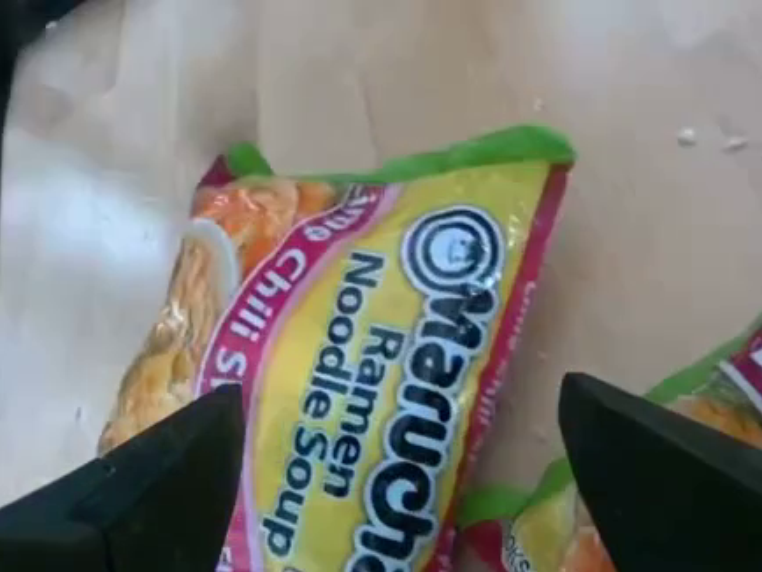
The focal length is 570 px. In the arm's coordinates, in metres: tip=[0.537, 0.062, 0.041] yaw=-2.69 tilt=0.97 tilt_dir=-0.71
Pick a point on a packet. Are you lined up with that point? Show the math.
Packet: pixel (352, 288)
Going straight down, the gripper lands at: (422, 424)
Offset right in the image ≈ -0.012 m
Offset up in the image ≈ 0.030 m
Image right, in the arm's axes = (cos(yaw), sin(yaw)) = (cos(-2.69), sin(-2.69)) = (-0.900, -0.436)
Image up, in the arm's axes = (-sin(yaw), cos(yaw)) = (0.436, -0.900)
Move = offset right × image right + offset up × image up = -0.012 × (-0.900, -0.436) + 0.030 × (0.436, -0.900) = (0.024, -0.022) m
New position = tip + move = (0.537, 0.062) + (0.024, -0.022) = (0.561, 0.040) m
Length of the move = √(0.024² + (-0.022)²) = 0.033 m
Lined up (within 0.02 m)? 0.033 ≥ 0.02, so no
